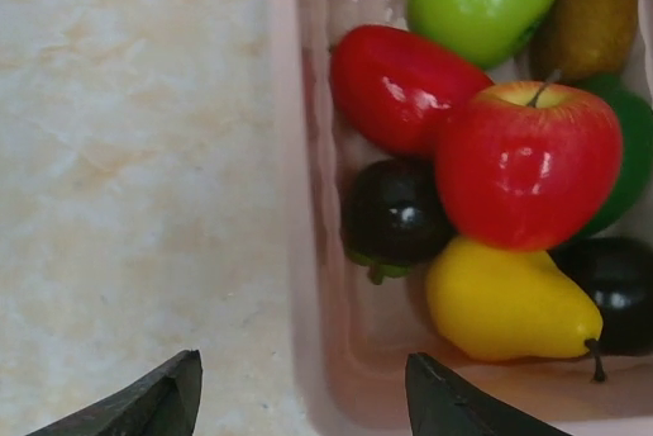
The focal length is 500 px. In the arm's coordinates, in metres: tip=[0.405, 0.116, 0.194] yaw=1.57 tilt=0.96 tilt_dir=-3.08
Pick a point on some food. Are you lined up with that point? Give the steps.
Food: pixel (484, 19)
Going straight down, the gripper lands at: (312, 352)
Offset right in the picture ≈ 0.083 m
Offset up in the picture ≈ 0.168 m
Picture right, in the arm's axes = (cos(yaw), sin(yaw)) = (cos(1.57), sin(1.57)) = (0.001, 1.000)
Picture up, in the arm's axes = (-sin(yaw), cos(yaw)) = (-1.000, 0.001)
Move = offset right × picture right + offset up × picture up = 0.083 × (0.001, 1.000) + 0.168 × (-1.000, 0.001) = (-0.168, 0.083) m
Target = tip + move = (0.405, 0.116) + (-0.168, 0.083) = (0.237, 0.199) m
Distance to move = √((-0.168)² + 0.083²) = 0.187 m
Lined up (within 0.02 m)? 0.187 ≥ 0.02, so no
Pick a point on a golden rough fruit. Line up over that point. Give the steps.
Golden rough fruit: pixel (585, 38)
Going straight down, the gripper lands at: (312, 352)
Offset right in the picture ≈ 0.140 m
Offset up in the picture ≈ 0.166 m
Picture right, in the arm's axes = (cos(yaw), sin(yaw)) = (cos(1.57), sin(1.57)) = (0.001, 1.000)
Picture up, in the arm's axes = (-sin(yaw), cos(yaw)) = (-1.000, 0.001)
Move = offset right × picture right + offset up × picture up = 0.140 × (0.001, 1.000) + 0.166 × (-1.000, 0.001) = (-0.166, 0.140) m
Target = tip + move = (0.405, 0.116) + (-0.166, 0.140) = (0.239, 0.256) m
Distance to move = √((-0.166)² + 0.140²) = 0.217 m
Lined up already (within 0.02 m)? 0.217 ≥ 0.02, so no
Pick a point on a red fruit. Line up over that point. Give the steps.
Red fruit: pixel (525, 174)
Going straight down, the gripper lands at: (312, 352)
Offset right in the picture ≈ 0.088 m
Offset up in the picture ≈ 0.074 m
Picture right, in the arm's axes = (cos(yaw), sin(yaw)) = (cos(1.57), sin(1.57)) = (0.001, 1.000)
Picture up, in the arm's axes = (-sin(yaw), cos(yaw)) = (-1.000, 0.001)
Move = offset right × picture right + offset up × picture up = 0.088 × (0.001, 1.000) + 0.074 × (-1.000, 0.001) = (-0.074, 0.088) m
Target = tip + move = (0.405, 0.116) + (-0.074, 0.088) = (0.331, 0.204) m
Distance to move = √((-0.074)² + 0.088²) = 0.115 m
Lined up already (within 0.02 m)? 0.115 ≥ 0.02, so no
